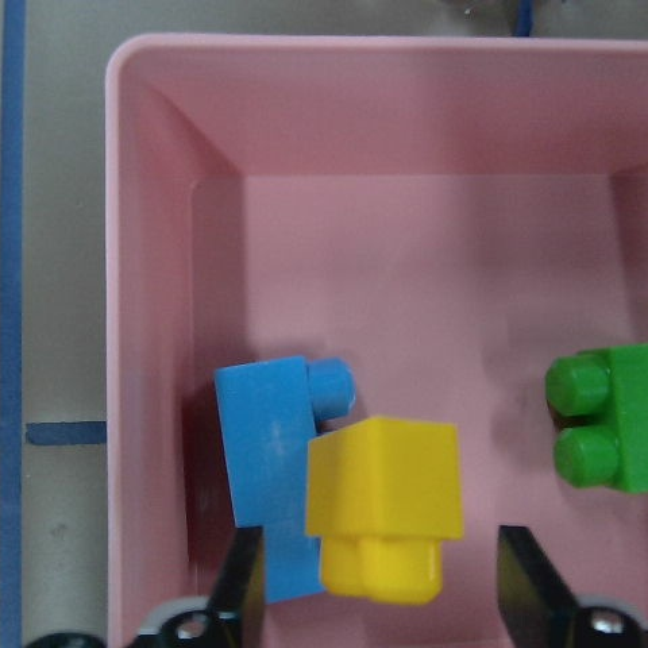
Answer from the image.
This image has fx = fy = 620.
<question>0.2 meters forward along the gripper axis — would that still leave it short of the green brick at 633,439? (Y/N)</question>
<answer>N</answer>
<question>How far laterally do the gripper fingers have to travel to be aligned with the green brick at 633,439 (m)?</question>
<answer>0.115 meters to the right</answer>
